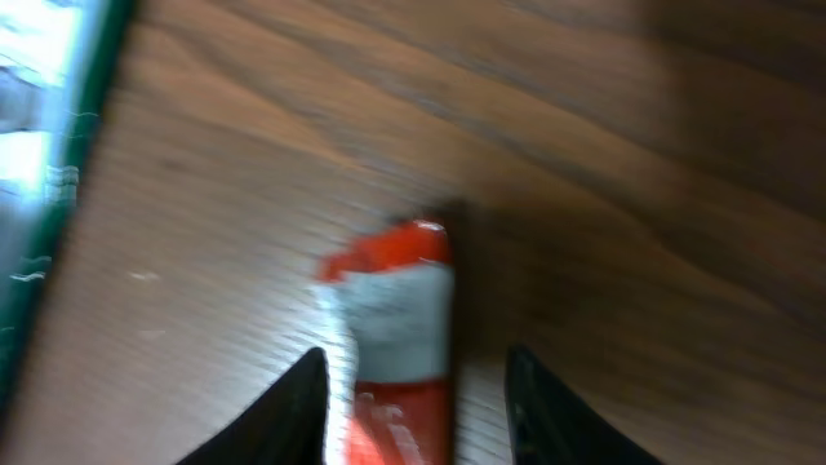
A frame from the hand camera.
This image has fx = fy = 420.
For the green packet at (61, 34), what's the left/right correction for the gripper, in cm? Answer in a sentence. Relative to the jaws, the side-to-side position of the green packet at (61, 34) is 10.2 centimetres to the left.
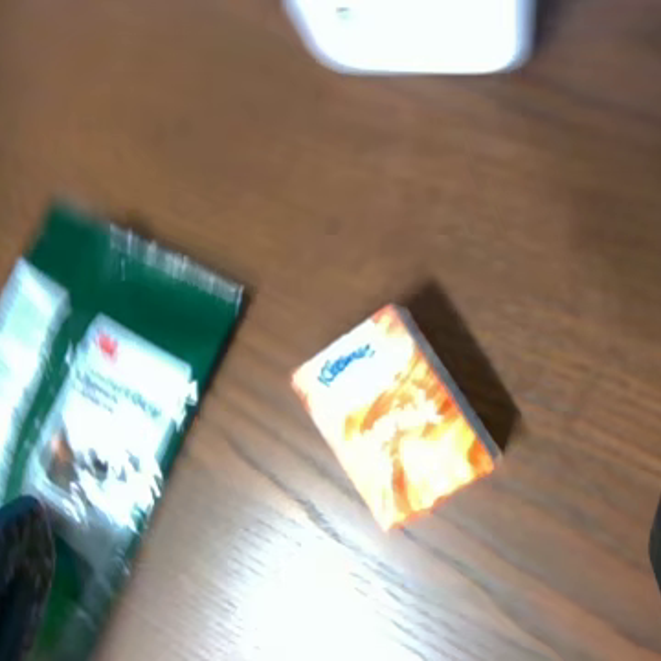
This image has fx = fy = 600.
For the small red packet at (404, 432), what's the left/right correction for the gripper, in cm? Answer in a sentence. Relative to the jaws, the side-to-side position of the small red packet at (404, 432) is 2.4 centimetres to the right.
